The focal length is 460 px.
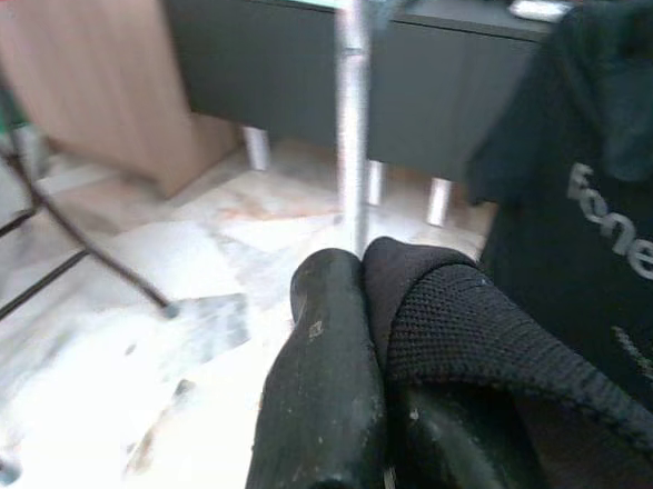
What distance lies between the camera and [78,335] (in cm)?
100.6

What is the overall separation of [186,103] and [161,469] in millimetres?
945

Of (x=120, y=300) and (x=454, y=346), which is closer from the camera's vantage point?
(x=454, y=346)

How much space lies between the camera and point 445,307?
2.49 inches

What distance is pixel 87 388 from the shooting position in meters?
0.910

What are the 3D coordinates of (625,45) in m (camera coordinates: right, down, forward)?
(0.175, -0.117, 0.258)

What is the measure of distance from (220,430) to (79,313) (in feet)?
1.521

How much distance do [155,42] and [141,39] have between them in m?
0.041

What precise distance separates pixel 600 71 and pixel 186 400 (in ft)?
2.822

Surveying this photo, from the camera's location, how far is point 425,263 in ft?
0.237

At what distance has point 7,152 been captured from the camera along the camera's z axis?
2.915 ft

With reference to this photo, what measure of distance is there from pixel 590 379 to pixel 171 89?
52.53 inches

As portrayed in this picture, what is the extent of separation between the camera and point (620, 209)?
0.288 metres

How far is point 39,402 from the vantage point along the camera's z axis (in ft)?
2.920

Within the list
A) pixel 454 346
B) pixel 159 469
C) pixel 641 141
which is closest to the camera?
pixel 454 346

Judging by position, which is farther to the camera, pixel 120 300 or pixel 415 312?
pixel 120 300

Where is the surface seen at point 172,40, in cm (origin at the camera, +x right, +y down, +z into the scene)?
(-38.5, -51.4, 114.8)

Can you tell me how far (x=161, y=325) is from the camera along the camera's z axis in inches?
40.12

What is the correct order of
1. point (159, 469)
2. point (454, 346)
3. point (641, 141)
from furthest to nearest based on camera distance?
point (159, 469) → point (641, 141) → point (454, 346)

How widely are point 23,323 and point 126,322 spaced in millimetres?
235

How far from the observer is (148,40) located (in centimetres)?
112.4

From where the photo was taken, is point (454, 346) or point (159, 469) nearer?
point (454, 346)

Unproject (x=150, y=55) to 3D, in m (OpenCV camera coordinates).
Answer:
(-0.439, -0.476, 1.145)
